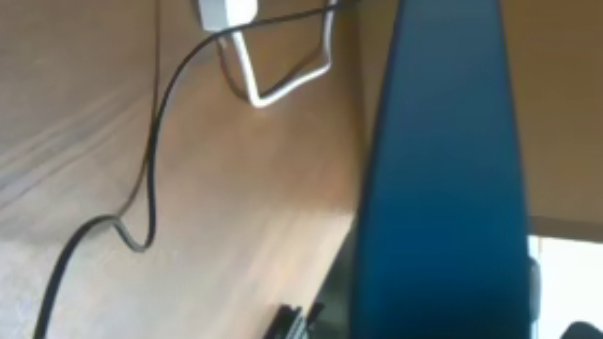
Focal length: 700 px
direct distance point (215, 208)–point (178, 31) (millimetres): 159
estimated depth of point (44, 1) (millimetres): 425
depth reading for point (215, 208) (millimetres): 635
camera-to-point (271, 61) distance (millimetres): 717
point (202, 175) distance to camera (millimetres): 610
